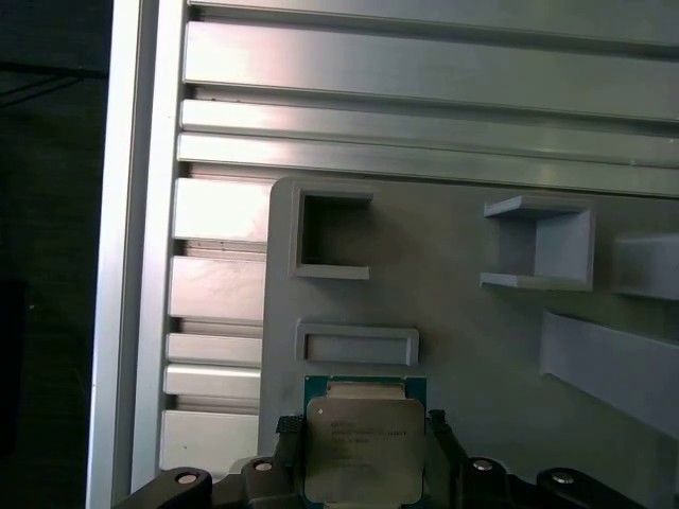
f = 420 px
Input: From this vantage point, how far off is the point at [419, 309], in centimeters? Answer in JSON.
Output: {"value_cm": 21.2}
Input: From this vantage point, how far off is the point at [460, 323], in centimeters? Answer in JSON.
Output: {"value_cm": 21.3}
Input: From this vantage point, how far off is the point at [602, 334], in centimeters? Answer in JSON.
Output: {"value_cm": 17.3}
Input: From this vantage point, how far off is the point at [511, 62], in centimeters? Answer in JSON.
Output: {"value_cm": 21.7}
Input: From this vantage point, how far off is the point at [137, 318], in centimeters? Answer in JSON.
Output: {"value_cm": 21.8}
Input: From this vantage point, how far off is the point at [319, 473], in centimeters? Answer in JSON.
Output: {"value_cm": 14.6}
